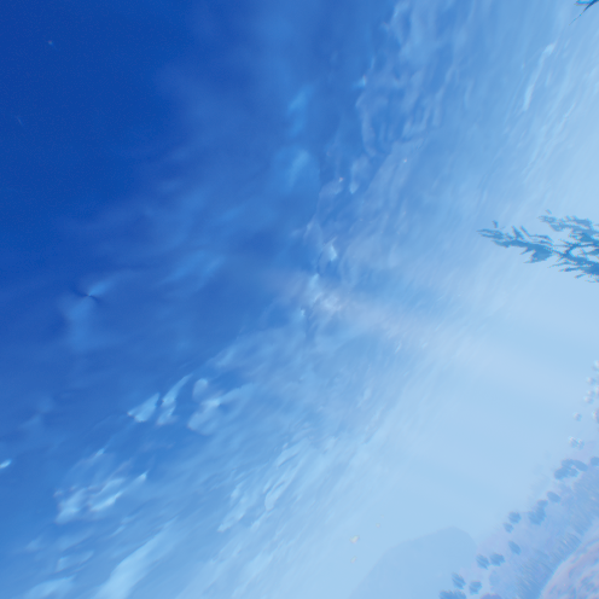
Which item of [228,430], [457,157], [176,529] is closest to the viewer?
[228,430]

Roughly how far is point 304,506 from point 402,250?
24385 millimetres

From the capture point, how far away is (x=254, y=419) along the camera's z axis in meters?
18.1

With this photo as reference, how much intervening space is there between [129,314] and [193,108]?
17.4 feet

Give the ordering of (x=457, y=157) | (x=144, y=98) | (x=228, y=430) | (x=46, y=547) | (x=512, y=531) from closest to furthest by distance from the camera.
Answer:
(x=144, y=98), (x=46, y=547), (x=228, y=430), (x=457, y=157), (x=512, y=531)

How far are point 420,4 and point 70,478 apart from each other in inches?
706

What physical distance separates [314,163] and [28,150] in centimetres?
792

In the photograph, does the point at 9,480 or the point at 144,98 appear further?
the point at 9,480

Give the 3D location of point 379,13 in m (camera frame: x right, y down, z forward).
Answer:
(2.23, -8.04, 10.98)

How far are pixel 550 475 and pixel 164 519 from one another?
33011 millimetres

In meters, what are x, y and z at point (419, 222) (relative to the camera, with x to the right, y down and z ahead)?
(6.12, -3.96, 20.39)

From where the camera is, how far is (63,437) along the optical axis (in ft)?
33.6

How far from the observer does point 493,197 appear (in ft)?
89.2

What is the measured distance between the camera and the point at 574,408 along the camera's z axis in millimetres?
49831

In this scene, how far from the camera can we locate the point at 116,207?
8111 mm

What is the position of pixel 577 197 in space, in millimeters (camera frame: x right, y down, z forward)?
(36155, -13381, 53328)

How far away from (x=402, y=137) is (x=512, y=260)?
3406cm

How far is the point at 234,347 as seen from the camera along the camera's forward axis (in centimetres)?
1401

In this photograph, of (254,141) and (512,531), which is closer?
(254,141)

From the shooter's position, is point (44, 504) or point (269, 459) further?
point (269, 459)

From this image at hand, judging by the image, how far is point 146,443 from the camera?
13.1 metres

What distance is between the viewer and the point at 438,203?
68.7ft

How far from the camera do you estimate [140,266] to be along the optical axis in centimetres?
931
